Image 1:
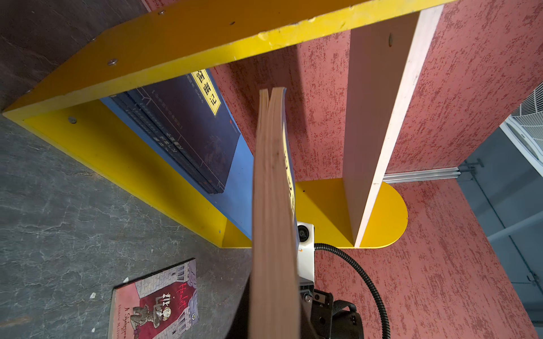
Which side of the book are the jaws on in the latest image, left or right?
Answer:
Right.
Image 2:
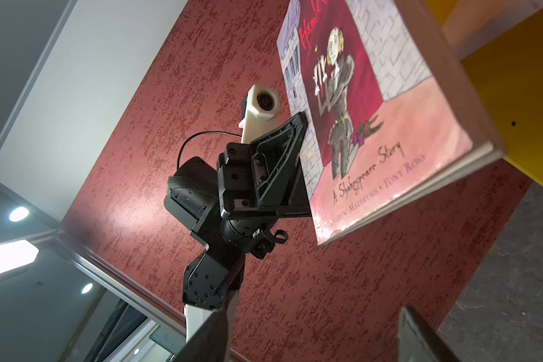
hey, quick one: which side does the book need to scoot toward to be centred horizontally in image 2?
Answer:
Left.
